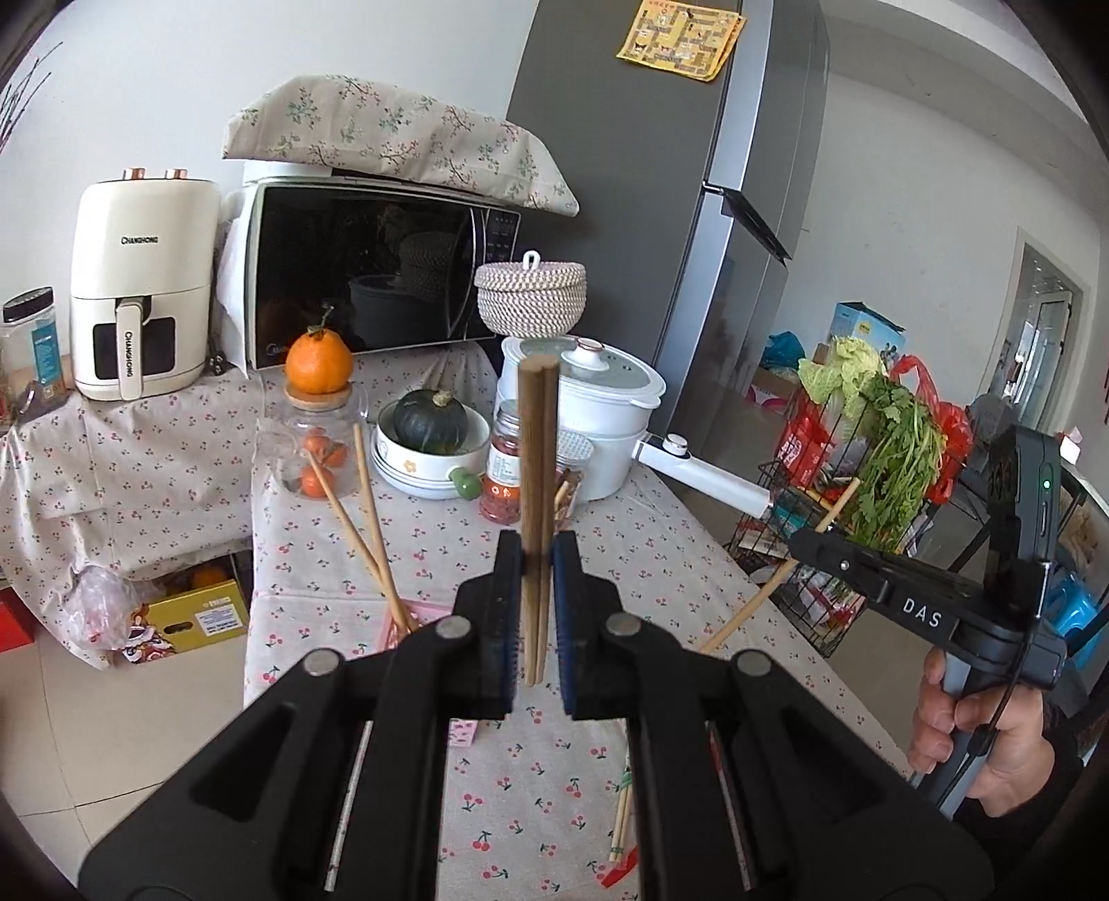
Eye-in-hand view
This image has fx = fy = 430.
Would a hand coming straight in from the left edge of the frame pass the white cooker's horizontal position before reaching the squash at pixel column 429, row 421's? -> no
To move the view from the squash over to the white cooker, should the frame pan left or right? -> right
